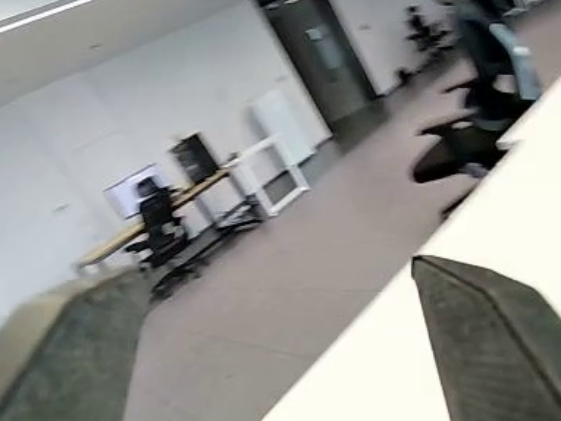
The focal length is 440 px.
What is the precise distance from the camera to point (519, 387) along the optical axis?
6.2 cm

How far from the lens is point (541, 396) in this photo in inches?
2.29

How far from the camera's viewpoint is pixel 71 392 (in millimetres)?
60

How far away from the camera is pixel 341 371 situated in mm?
446

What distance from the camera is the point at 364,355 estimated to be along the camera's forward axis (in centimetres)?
45.4

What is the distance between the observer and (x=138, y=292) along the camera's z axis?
8.7 cm

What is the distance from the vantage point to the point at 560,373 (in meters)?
0.06
